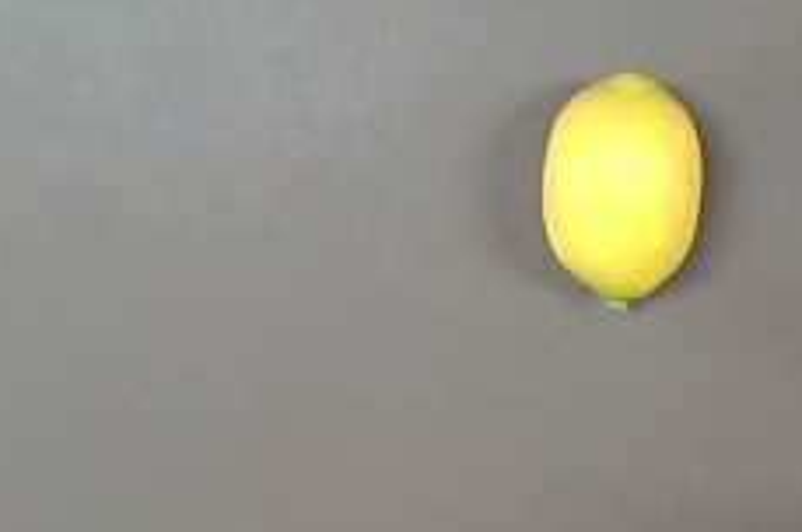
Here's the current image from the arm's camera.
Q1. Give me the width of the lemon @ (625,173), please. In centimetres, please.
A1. 6.1 cm

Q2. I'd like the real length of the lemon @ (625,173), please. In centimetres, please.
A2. 8.9 cm

